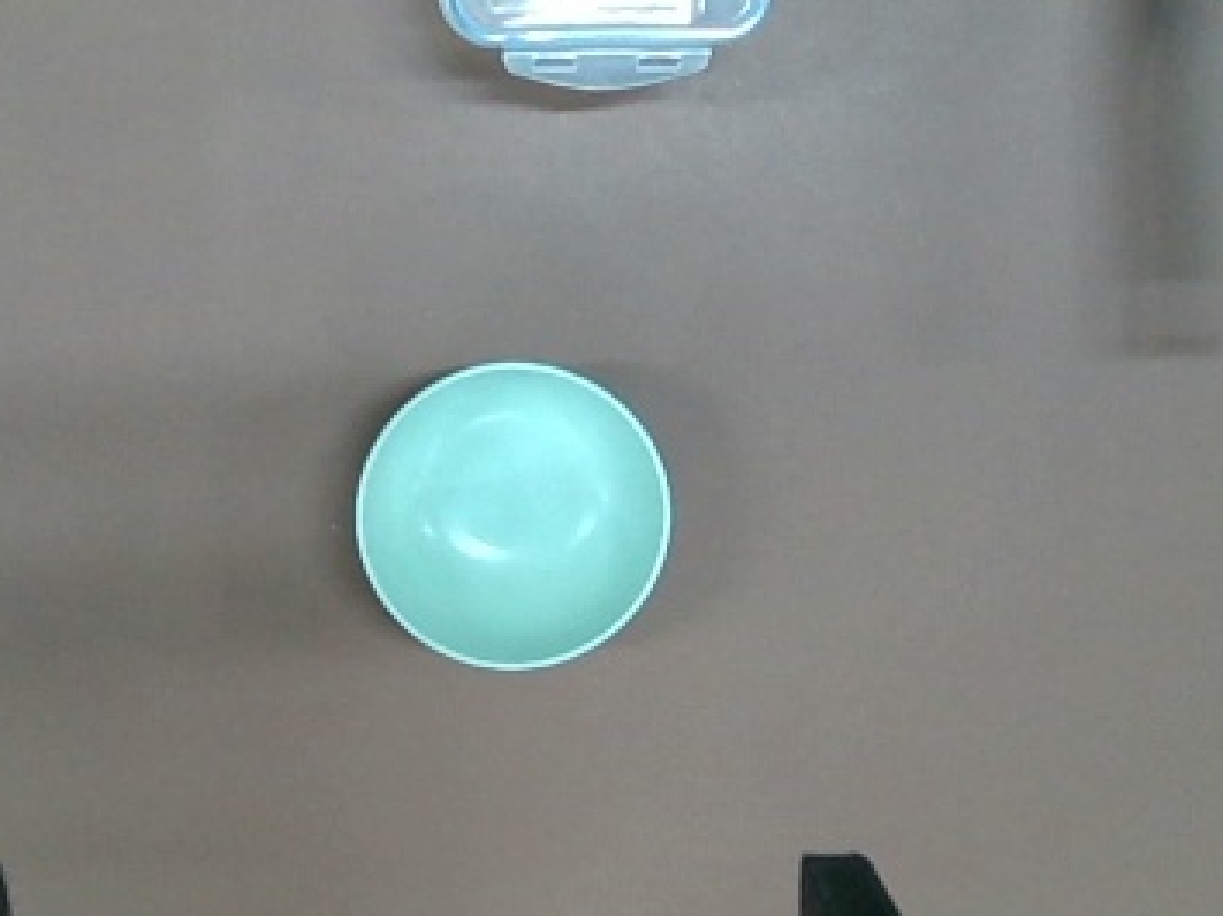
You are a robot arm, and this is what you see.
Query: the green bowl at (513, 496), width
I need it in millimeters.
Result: 139
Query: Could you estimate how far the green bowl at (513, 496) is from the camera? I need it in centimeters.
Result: 62.1
